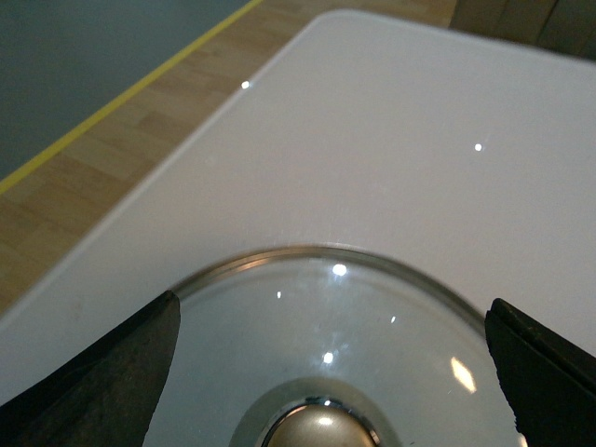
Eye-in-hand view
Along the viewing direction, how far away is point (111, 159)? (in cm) Close to 134.6 cm.
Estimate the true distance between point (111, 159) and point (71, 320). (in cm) Roughly 129.9 cm in a straight line.
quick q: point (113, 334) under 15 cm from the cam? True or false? True
